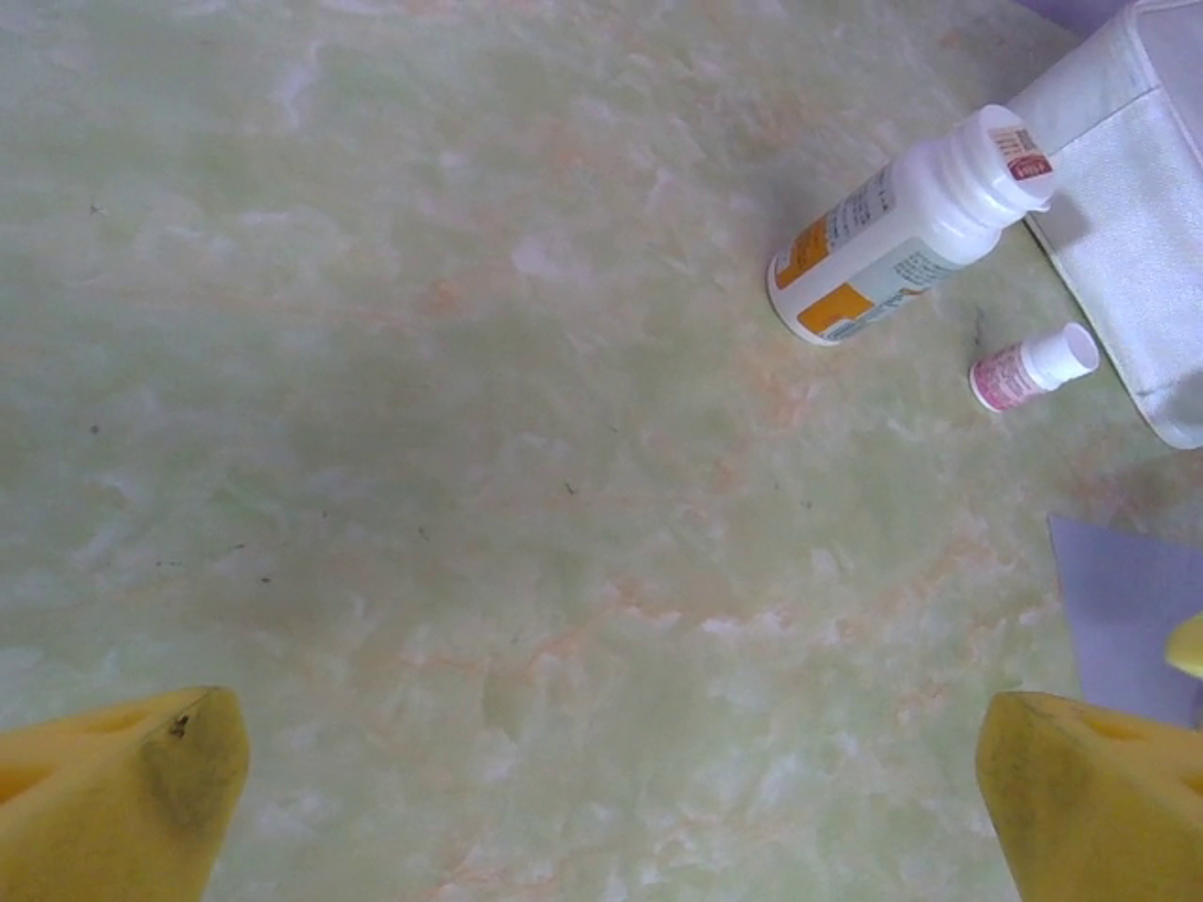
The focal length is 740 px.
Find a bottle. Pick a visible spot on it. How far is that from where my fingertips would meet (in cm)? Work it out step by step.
Where the fingertips would meet: at (610, 681), depth ≈ 9.5 cm
Bottle: at (905, 226), depth ≈ 26.9 cm
Forward = object depth - fingertip depth = 26.9 - 9.5 = 17.4 cm
Right of the fingertips ≈ 11.0 cm
Down from the fingertips ≈ -11.2 cm
Total distance = √(forward² + right² + down²) = √(17.4² + 11.0² + (-11.2)²) = 23.4 cm
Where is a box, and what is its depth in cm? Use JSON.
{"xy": [1128, 188], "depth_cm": 41.6}
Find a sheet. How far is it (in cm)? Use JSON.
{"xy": [1128, 600], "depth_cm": 38.5}
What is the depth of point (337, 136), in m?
0.254
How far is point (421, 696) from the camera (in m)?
0.208
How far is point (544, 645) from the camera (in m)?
0.230
